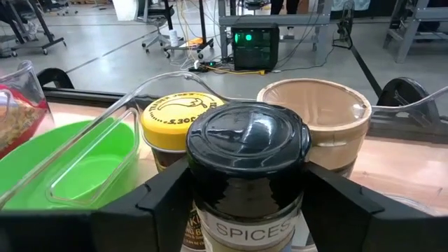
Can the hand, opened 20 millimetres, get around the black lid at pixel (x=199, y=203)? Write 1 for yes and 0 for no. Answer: 0
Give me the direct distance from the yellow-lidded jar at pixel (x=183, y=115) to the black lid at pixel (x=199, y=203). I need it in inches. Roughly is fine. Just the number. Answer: 2
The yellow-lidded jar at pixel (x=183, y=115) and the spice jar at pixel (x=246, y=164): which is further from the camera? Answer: yellow-lidded jar
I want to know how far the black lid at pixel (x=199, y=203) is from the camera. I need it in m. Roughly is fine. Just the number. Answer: 0.09
